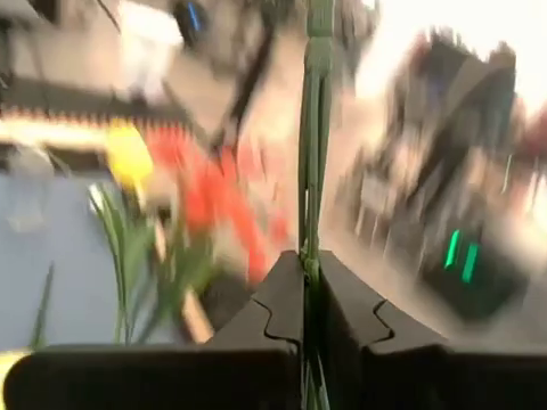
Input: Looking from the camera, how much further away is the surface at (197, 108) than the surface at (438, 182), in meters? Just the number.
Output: 0.56
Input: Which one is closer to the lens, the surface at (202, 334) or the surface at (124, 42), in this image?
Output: surface at (202, 334)
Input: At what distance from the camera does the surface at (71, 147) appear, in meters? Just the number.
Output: 0.76
